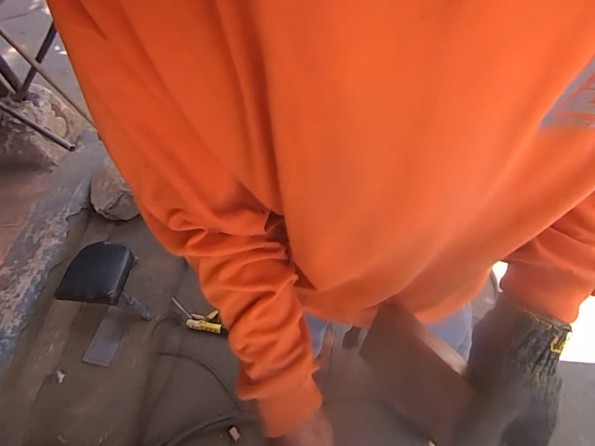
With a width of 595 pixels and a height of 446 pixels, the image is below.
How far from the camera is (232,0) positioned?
13.4cm

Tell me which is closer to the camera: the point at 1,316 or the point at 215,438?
the point at 215,438

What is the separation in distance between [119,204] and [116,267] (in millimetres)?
364

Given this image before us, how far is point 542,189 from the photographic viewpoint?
0.743 feet

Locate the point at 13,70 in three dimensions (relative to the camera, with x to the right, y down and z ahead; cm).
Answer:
(-105.7, -56.7, 125.7)

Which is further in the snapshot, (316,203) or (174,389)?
(174,389)

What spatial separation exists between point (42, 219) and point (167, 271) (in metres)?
0.503

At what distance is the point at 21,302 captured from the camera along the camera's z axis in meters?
1.141

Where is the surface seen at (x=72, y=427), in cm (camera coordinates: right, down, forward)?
(-70.6, 63.9, 109.6)

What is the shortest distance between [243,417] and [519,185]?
3.423 ft

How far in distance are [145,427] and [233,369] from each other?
30.1 cm

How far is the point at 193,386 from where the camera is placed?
108.8 centimetres

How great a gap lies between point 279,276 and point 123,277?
983 millimetres

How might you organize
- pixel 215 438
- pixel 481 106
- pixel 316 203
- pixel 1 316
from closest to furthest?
pixel 481 106, pixel 316 203, pixel 215 438, pixel 1 316

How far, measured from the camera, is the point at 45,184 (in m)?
1.409

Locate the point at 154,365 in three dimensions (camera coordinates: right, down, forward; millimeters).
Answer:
(-473, 470, 1149)

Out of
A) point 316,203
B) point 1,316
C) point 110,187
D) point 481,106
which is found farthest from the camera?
point 110,187

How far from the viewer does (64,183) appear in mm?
1381

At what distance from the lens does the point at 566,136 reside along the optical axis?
0.189 m

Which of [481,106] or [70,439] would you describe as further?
[70,439]

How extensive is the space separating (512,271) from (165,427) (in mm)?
1083

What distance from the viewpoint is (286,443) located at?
30.0 centimetres

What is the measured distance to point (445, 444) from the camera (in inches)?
12.74
